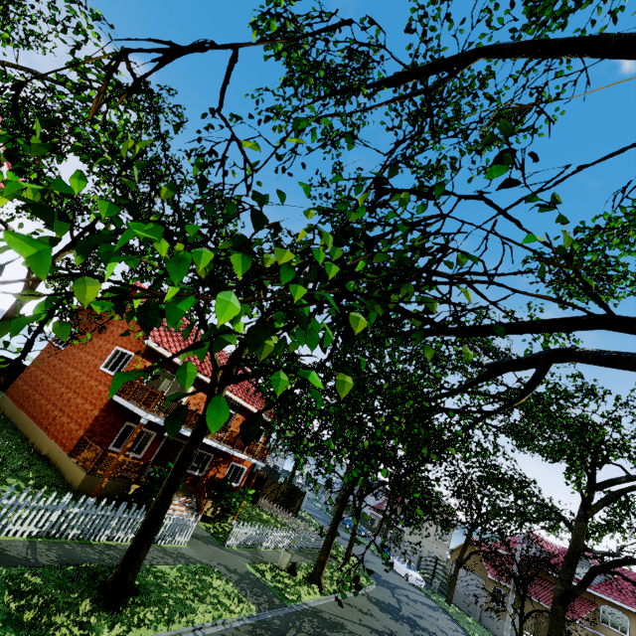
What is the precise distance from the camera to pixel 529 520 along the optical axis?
17.4 m

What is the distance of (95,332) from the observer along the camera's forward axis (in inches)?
762

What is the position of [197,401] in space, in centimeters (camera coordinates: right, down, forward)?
(-739, 514, 1945)

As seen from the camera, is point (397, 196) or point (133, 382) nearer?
point (397, 196)

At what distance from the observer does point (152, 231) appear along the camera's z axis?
1.22 meters

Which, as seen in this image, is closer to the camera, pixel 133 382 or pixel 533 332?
pixel 533 332

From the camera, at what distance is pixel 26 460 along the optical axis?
13289mm

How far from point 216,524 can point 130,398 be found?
8898 mm

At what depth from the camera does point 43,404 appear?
56.2 feet

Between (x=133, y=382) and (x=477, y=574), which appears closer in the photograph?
(x=133, y=382)

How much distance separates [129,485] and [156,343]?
21.8ft

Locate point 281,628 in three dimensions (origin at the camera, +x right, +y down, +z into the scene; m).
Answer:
(-1.26, 10.77, 11.03)

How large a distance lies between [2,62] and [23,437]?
24.4 meters

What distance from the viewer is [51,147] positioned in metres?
1.78

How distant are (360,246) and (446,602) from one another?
128 feet

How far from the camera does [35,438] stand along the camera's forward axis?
15734mm

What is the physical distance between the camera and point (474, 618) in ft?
93.1

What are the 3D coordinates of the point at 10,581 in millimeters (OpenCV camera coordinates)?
(-6869, 5892, 7102)

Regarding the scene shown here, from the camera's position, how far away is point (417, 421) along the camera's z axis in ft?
15.5

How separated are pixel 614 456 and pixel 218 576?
16019 millimetres

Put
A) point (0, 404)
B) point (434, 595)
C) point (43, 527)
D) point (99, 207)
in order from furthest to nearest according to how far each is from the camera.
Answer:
point (434, 595) → point (0, 404) → point (43, 527) → point (99, 207)

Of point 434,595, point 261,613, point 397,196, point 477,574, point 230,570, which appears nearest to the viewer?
point 397,196

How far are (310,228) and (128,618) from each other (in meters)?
10.8
